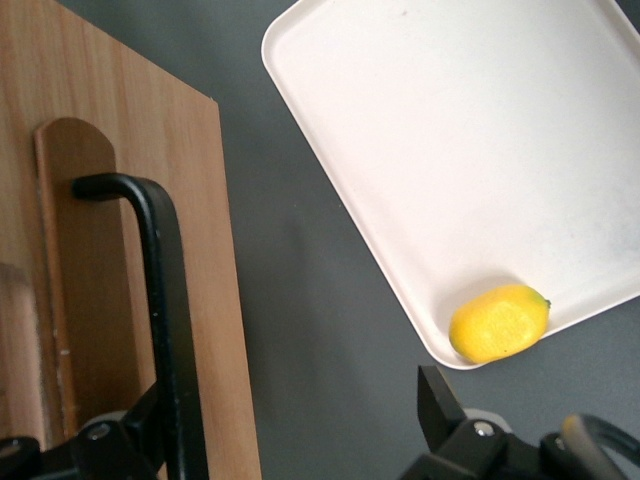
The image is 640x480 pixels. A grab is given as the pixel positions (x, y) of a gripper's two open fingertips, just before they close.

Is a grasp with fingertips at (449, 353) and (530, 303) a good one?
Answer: No

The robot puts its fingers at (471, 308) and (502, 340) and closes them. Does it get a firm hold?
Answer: No

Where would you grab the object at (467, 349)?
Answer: [[473, 283], [518, 355]]

